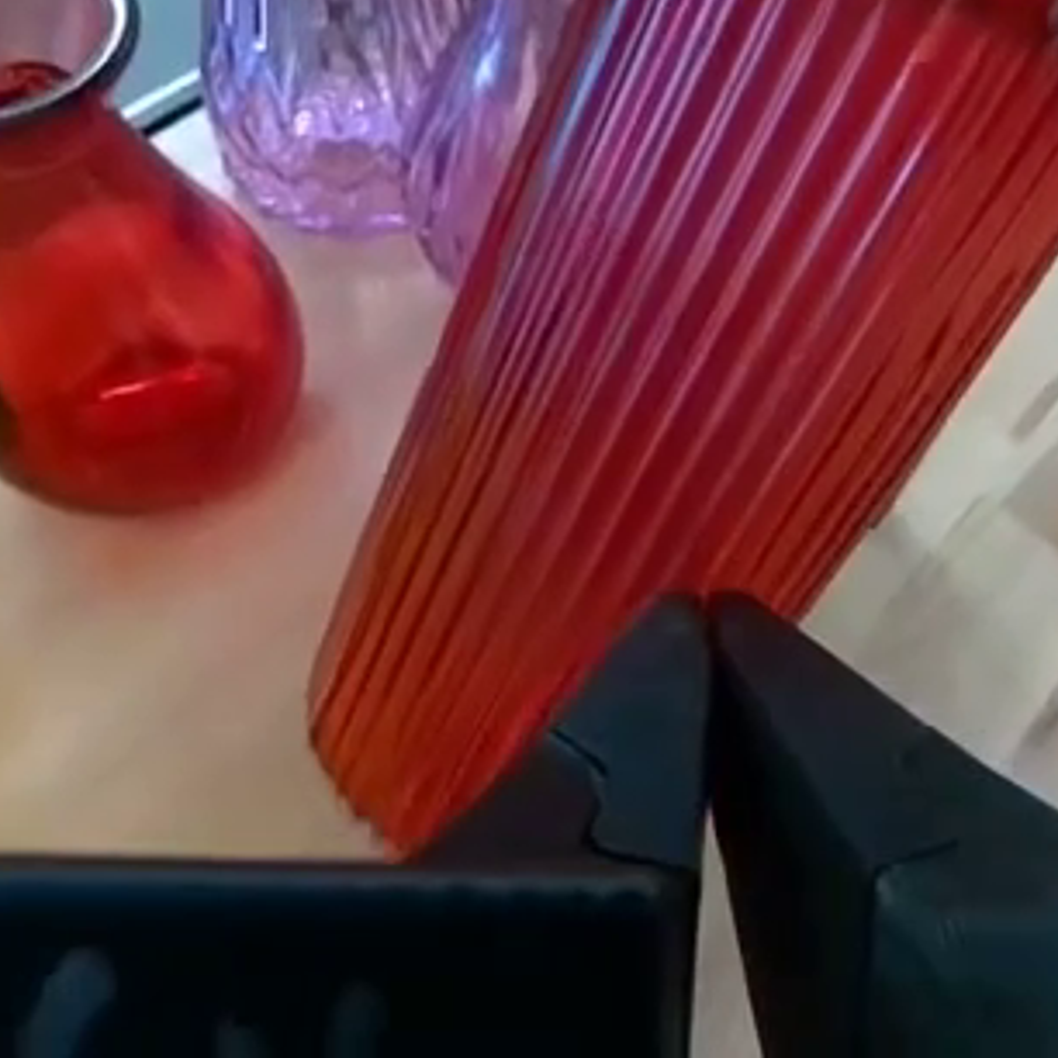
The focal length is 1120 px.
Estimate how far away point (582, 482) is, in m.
0.115
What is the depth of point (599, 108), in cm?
10.5
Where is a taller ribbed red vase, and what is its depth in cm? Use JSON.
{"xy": [848, 101], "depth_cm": 9.4}
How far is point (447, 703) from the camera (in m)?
0.131
